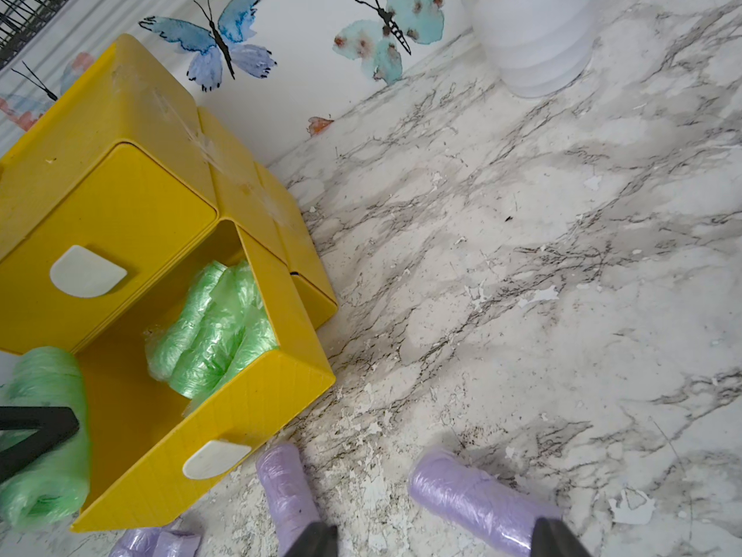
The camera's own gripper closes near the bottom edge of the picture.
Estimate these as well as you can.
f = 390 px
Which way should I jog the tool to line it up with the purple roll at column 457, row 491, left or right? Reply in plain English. Relative to the gripper, the purple roll at column 457, row 491 is on the right.
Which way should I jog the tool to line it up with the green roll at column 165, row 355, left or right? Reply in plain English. Relative to the gripper, the green roll at column 165, row 355 is on the left.
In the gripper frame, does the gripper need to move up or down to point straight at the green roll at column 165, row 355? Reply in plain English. In the gripper's frame, pointing straight at the green roll at column 165, row 355 requires the gripper to move down.
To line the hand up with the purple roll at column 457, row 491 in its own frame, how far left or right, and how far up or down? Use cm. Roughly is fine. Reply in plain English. The alignment correction needed for the purple roll at column 457, row 491 in the end effector's frame is 2 centimeters right and 12 centimeters down.
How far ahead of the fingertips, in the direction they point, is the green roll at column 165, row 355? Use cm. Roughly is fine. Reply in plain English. The approach depth from the fingertips to the green roll at column 165, row 355 is about 21 centimeters.
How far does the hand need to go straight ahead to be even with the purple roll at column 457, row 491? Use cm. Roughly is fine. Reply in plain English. In the pointing direction, the distance still to close between the jaws and the purple roll at column 457, row 491 is 12 centimeters.
